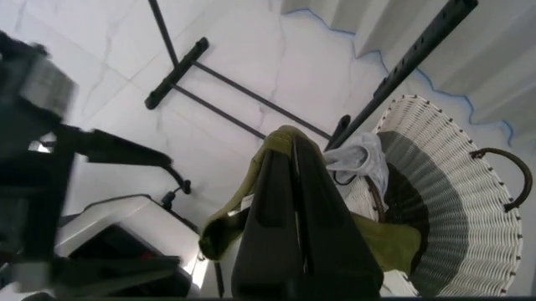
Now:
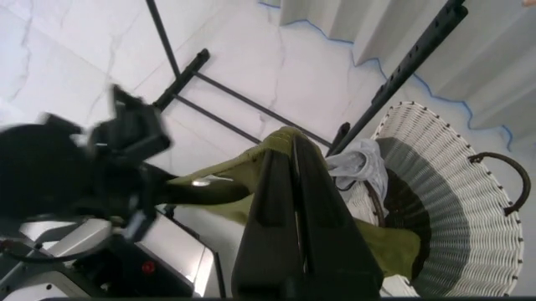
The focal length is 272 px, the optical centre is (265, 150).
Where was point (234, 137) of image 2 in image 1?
[233, 129]
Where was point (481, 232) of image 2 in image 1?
[480, 227]
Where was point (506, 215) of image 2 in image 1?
[506, 211]
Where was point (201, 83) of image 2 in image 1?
[200, 72]
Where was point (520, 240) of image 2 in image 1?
[519, 236]
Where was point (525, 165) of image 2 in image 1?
[526, 162]
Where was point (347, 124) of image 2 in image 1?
[348, 116]
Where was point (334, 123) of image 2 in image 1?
[334, 115]
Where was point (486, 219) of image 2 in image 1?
[485, 215]
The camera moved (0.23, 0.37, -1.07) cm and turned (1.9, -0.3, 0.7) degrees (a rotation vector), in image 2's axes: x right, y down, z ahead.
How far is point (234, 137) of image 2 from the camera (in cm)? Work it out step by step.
Match in image 1: (233, 129)
Lens distortion: small
Corrected for the turn = (233, 129) rotated by (-1.9, 0.3, -0.7) degrees = (234, 138)
Parallax in y = 138 − 137 = 1 px, too small to triangulate
Estimated depth ≈ 112.7 cm
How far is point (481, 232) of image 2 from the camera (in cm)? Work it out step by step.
Match in image 1: (480, 227)
Lens distortion: small
Corrected for the turn = (480, 227) rotated by (-1.9, 0.3, -0.7) degrees = (485, 234)
Parallax in x = 485 − 481 = 4 px, too small to triangulate
Estimated depth ≈ 67.0 cm
